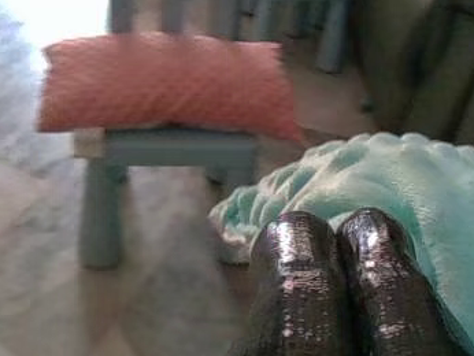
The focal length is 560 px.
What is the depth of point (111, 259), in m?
1.115
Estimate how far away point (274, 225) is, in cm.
9.8
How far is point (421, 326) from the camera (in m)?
0.065
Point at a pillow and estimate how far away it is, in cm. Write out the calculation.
Position in the image: (111, 81)
Edge pixels: (45, 80), (290, 88)
Span in pixels = √((290 - 45)² + (88 - 80)²) = 245 px
Actual span ≈ 42.8 cm
Depth = focal length · actual span / span in pixels = 560 · 42.8 / 245 = 97.8 cm
